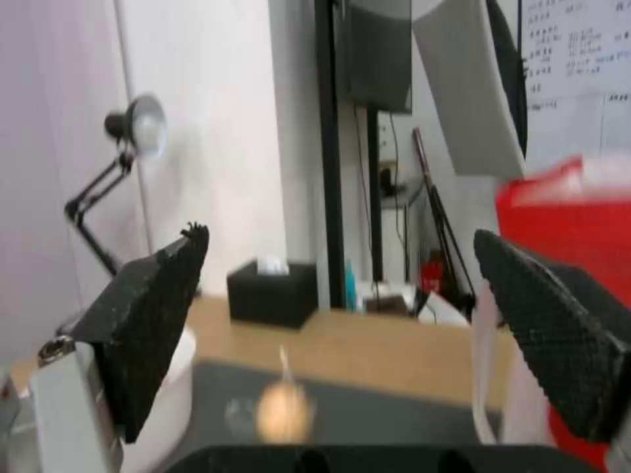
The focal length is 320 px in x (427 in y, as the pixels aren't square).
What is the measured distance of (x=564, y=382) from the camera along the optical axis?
0.082 metres

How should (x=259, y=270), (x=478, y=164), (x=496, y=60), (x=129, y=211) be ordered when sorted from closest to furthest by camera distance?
(x=259, y=270), (x=129, y=211), (x=496, y=60), (x=478, y=164)

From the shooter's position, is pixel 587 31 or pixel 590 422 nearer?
pixel 590 422

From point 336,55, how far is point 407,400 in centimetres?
70.9

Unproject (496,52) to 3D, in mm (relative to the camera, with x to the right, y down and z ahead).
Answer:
(803, -599, 1405)

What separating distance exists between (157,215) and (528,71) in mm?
2425

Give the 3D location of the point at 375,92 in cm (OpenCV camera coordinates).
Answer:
(20.1, -35.2, 106.6)

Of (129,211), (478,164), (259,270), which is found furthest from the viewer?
(478,164)

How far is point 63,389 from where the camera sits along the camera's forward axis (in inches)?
2.46

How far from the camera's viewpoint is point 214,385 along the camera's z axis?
600 millimetres

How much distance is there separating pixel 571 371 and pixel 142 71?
3.803ft

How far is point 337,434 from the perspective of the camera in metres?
0.470

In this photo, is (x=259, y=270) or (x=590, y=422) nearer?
(x=590, y=422)

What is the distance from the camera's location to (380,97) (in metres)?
1.104

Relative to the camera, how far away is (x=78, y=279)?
121.8cm

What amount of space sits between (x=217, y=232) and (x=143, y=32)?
504 millimetres

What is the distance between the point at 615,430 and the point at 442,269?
2.789 metres

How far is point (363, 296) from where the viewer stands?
3.917 feet

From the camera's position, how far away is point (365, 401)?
0.526 meters

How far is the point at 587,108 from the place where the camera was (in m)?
2.103

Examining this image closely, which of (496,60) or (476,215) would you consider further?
(476,215)

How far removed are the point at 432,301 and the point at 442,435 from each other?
4.951 feet

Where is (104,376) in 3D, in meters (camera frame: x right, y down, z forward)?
(-0.047, 0.024, 0.072)
